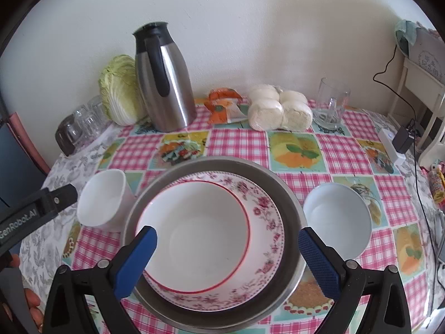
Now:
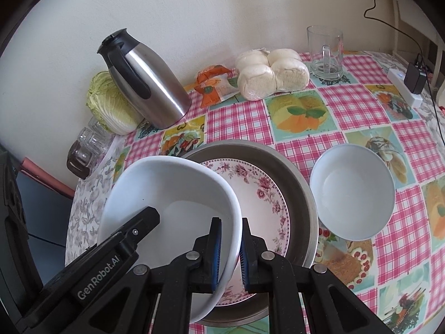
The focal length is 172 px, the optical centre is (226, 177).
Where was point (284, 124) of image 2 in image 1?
[281, 158]
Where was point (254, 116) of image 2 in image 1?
[256, 144]
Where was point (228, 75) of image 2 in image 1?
[238, 100]
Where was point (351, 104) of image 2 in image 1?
[342, 153]
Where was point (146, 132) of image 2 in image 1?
[145, 130]
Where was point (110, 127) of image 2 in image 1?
[112, 113]
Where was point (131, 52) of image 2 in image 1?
[163, 47]
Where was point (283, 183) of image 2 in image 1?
[280, 204]
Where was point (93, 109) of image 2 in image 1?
[103, 88]
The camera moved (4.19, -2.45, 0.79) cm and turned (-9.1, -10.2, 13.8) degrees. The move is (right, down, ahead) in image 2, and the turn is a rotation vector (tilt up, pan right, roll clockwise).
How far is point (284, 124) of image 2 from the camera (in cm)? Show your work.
Same point in image 1: (281, 158)
Lens distortion: too large to triangulate
Depth ≈ 27.8 cm
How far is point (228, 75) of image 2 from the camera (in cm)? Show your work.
Same point in image 1: (238, 100)
Lens distortion: too large to triangulate
Depth ≈ 37.0 cm
